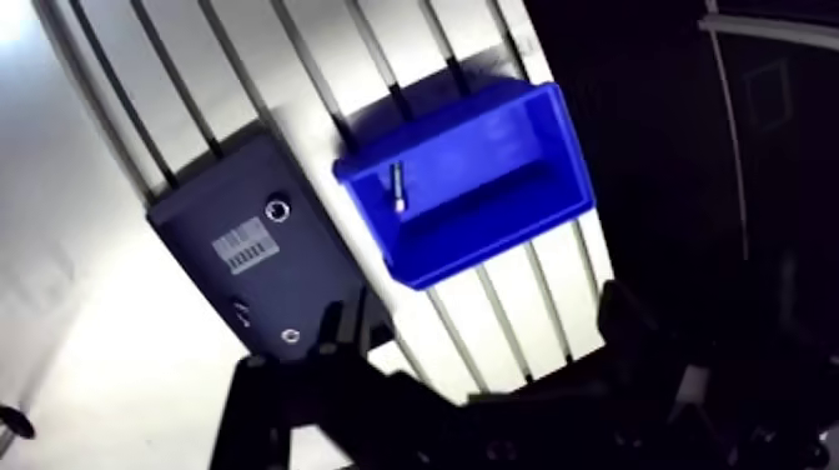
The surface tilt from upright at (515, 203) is 8 degrees.
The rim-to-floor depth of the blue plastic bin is 7.1 cm.
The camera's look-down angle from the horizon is 65 degrees.
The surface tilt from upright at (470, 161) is 88 degrees.
